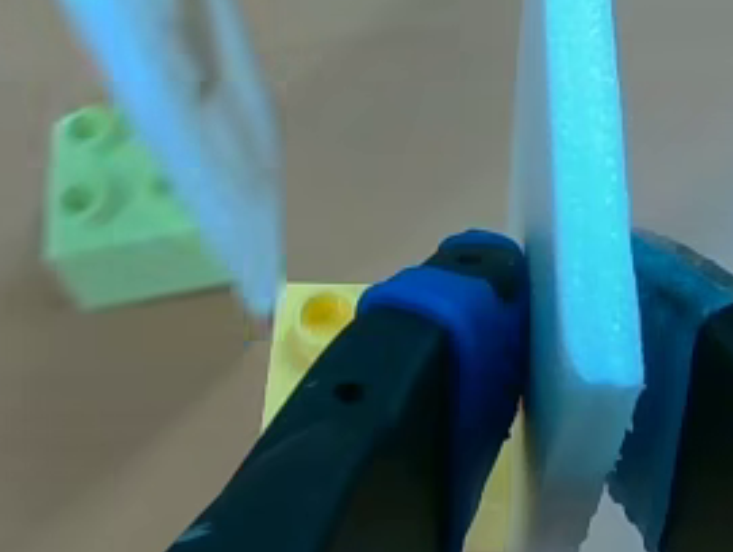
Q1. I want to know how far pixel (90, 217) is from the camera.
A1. 18.6 centimetres

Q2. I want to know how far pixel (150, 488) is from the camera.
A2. 18.2 centimetres

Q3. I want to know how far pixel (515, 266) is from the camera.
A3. 11.1 centimetres

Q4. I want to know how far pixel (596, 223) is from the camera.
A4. 8.1 centimetres

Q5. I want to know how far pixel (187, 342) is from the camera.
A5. 19.6 centimetres

